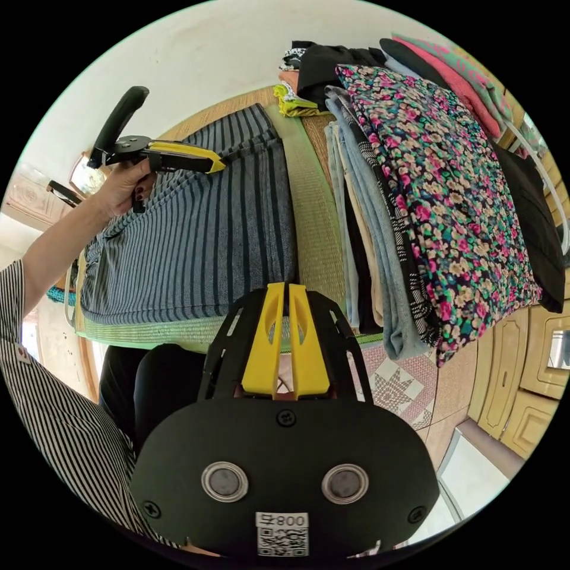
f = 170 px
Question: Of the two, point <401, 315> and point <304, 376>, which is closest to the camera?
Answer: Point <304, 376> is closer.

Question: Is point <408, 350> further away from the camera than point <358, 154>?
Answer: No

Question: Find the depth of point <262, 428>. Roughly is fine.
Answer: The depth is 4 cm.

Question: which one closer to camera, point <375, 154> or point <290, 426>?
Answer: It looks like point <290, 426> is nearer.

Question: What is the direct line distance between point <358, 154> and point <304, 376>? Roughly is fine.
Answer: Somewhere around 24 cm.

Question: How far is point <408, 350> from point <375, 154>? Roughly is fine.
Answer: Close to 21 cm.

